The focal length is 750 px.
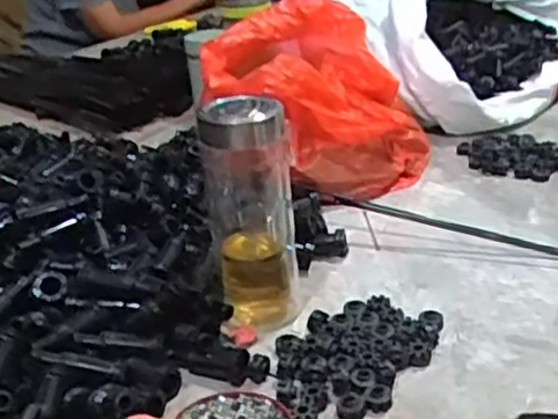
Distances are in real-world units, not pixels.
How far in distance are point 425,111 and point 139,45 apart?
669 mm

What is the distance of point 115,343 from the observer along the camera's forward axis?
55.4 cm

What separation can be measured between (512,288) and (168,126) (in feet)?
1.936

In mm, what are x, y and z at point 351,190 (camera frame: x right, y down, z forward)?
(75, -20, 782)

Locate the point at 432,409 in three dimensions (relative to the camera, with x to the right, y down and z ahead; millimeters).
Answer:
(102, 133, 499)

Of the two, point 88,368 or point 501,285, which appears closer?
point 88,368

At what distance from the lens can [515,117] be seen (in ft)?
3.016

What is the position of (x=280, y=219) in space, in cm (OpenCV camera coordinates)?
(0.2, 0.8, 62.5)

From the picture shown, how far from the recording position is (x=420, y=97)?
0.905 meters

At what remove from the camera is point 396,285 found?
64.1 cm

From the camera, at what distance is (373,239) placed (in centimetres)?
70.7

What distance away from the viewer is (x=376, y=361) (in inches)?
20.77

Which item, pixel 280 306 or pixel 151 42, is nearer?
pixel 280 306

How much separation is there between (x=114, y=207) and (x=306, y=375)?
0.263 meters

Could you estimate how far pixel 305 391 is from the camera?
1.667 ft

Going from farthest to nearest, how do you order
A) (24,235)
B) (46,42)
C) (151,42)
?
(46,42), (151,42), (24,235)

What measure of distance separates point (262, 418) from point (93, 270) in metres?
0.185

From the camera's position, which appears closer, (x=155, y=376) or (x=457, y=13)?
(x=155, y=376)

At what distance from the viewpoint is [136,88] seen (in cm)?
104.1

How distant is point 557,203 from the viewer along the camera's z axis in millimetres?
738

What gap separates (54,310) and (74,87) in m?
0.602

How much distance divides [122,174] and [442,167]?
361mm

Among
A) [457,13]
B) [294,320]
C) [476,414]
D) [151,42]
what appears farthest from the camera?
[151,42]
